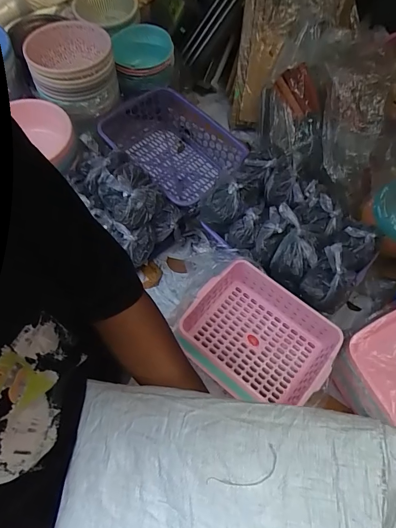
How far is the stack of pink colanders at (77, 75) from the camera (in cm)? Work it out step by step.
Edges: (73, 20), (74, 119)
True size ≈ 29.5 cm
Size in the image = √((74 − 73)² + (119 − 20)²) = 99 px
Focal length ≈ 350 px
Depth = focal length × true size / size in the image = 350 × 29.5 / 99 = 104.3 cm
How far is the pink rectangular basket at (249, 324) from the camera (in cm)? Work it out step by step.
Edges: (194, 298), (320, 388)
True size ≈ 34.8 cm
Size in the image = √((320 − 194)² + (388 − 298)²) = 155 px
Depth = focal length × true size / size in the image = 350 × 34.8 / 155 = 78.6 cm
